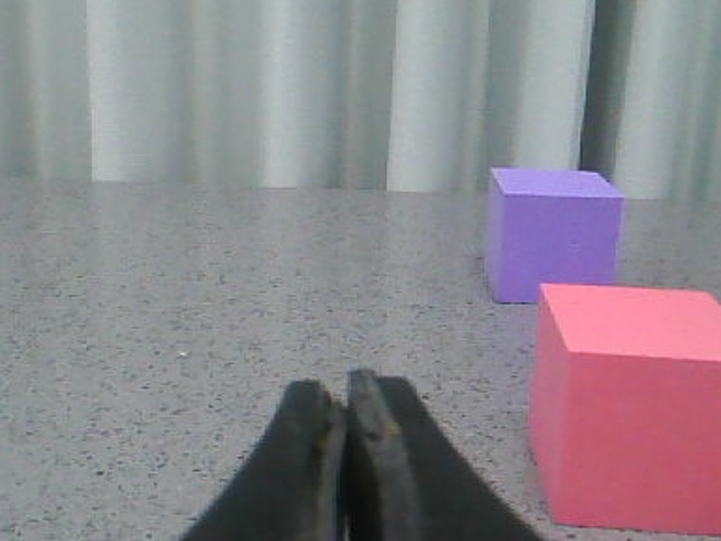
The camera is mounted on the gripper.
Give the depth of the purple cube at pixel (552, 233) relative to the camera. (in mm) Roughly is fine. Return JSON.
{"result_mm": 476}
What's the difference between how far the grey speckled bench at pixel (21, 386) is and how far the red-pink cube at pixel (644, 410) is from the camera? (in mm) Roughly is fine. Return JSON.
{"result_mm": 92}
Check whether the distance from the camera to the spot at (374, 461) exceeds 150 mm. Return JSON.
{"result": false}
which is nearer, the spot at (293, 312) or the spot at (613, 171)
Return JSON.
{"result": "spot at (293, 312)"}
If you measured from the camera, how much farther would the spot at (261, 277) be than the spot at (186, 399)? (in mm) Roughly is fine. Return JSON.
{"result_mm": 143}
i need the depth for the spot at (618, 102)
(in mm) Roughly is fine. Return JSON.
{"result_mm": 714}
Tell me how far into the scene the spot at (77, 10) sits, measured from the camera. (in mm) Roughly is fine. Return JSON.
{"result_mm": 688}
